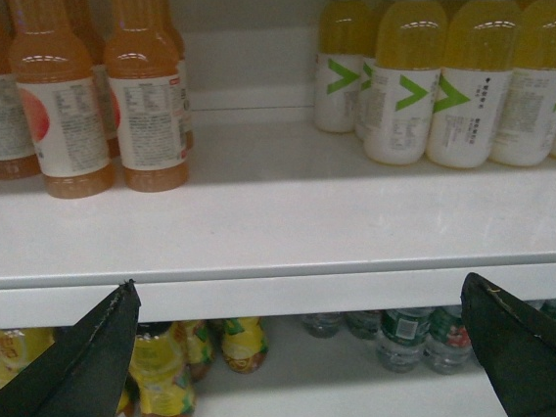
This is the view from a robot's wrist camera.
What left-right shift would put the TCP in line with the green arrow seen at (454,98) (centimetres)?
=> Should be 17.9 cm right.
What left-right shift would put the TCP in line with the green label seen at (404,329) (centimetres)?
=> Should be 17.4 cm right.
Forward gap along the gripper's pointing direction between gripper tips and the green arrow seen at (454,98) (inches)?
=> Looks like 12.0 in.
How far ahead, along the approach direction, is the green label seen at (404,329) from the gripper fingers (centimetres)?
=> Approximately 27.5 cm.
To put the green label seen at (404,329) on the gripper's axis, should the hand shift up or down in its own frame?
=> Shift down.
